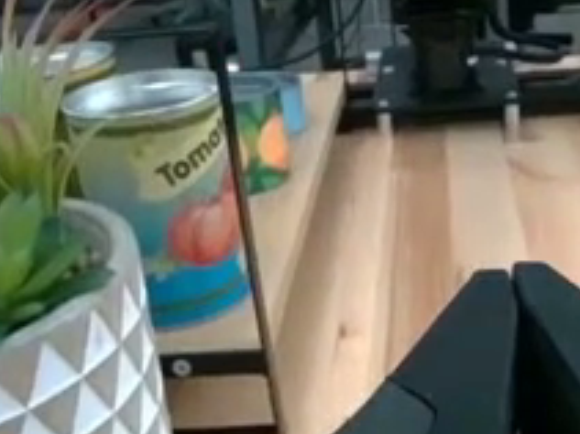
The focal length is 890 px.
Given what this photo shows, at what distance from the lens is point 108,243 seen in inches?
11.55

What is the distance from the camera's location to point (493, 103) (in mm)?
725

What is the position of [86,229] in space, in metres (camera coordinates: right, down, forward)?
(-0.065, 0.003, 0.307)

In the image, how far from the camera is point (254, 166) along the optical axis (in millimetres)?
523

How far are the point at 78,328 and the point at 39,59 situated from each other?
97 millimetres

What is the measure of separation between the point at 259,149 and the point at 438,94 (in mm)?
271

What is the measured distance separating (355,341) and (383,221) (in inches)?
5.62

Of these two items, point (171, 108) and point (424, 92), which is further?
point (424, 92)

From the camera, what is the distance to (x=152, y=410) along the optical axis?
11.77 inches

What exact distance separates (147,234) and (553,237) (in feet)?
0.864

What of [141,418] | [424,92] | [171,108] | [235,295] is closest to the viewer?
[141,418]

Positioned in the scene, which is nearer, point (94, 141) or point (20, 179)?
point (20, 179)

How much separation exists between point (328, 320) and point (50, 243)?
0.749 ft

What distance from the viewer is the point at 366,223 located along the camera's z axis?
0.582 meters

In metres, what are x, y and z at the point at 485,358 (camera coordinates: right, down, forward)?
(0.017, 0.012, 0.078)

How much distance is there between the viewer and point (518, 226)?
55.2cm

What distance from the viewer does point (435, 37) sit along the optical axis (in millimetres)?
726

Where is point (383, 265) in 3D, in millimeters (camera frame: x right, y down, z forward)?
(57, 28, 530)

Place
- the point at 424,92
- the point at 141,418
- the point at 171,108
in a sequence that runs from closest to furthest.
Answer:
the point at 141,418 < the point at 171,108 < the point at 424,92

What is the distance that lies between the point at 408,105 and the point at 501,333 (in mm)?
668

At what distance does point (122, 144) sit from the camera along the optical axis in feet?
1.206

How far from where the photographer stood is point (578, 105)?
0.730 meters

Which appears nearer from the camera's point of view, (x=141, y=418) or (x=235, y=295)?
(x=141, y=418)
